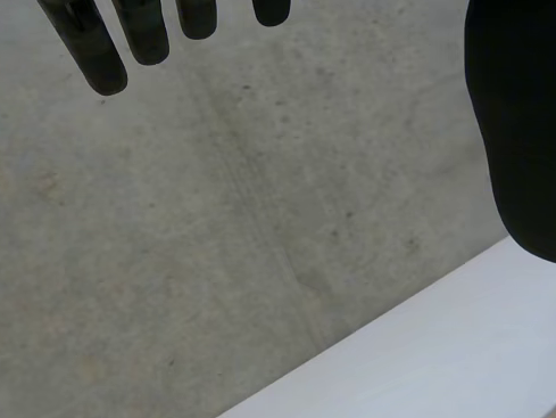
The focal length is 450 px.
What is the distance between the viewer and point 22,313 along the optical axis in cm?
61.4

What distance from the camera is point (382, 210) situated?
2.433 feet

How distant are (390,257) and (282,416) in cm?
31.2

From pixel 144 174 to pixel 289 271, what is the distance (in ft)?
0.864

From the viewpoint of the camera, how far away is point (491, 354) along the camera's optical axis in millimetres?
442

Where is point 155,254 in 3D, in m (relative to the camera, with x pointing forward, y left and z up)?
(0.657, 0.179, -0.066)

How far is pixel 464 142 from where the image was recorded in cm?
78.7

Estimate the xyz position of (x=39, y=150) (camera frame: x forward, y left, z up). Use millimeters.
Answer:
(635, 340, 83)

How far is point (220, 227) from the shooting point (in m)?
0.682

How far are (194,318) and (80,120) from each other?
335mm

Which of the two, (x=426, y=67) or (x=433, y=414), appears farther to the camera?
(x=426, y=67)

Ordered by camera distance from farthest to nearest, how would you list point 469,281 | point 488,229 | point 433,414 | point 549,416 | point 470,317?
1. point 488,229
2. point 469,281
3. point 470,317
4. point 433,414
5. point 549,416

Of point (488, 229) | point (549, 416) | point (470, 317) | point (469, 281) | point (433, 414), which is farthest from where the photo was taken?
point (488, 229)

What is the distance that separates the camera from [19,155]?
629mm

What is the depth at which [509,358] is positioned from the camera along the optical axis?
422 mm

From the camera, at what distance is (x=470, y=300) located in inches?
23.49

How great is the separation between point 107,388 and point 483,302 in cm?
52.2

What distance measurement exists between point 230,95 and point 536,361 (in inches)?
21.13

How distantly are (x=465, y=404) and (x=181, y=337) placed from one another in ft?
1.328

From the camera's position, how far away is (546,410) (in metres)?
0.334

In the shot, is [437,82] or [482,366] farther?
[437,82]

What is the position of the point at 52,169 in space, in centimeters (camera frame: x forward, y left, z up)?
(63.7, 32.1, 5.7)

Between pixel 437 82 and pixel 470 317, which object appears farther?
pixel 437 82
